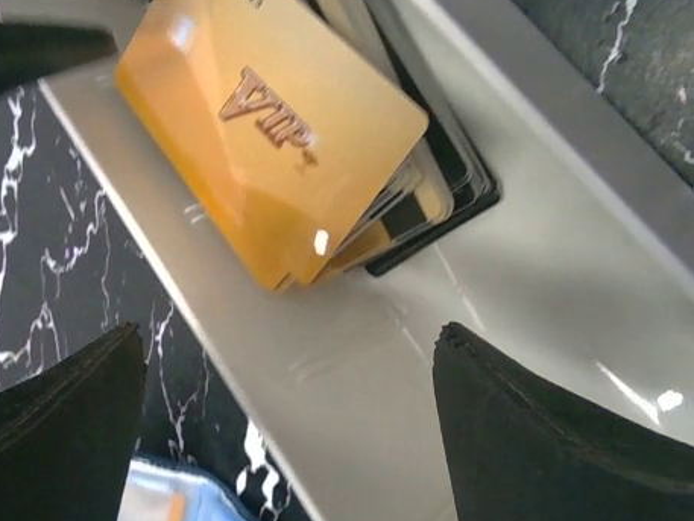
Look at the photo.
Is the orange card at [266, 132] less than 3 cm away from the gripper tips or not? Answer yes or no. no
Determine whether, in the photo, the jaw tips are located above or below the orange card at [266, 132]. below
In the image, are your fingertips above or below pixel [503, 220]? below
